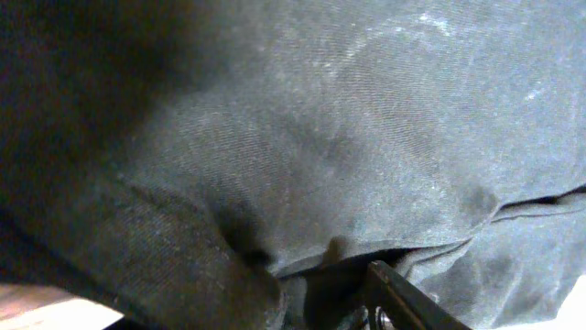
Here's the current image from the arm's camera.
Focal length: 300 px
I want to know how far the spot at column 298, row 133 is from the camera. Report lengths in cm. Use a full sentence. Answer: The camera is separated from the spot at column 298, row 133 by 9.0 centimeters.
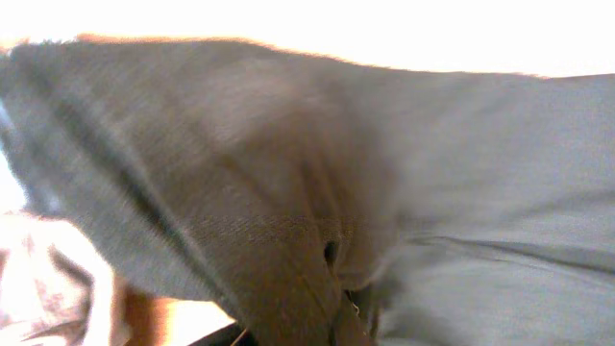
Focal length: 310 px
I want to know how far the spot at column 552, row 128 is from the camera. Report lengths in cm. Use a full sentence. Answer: The camera is separated from the spot at column 552, row 128 by 21.7 centimeters.
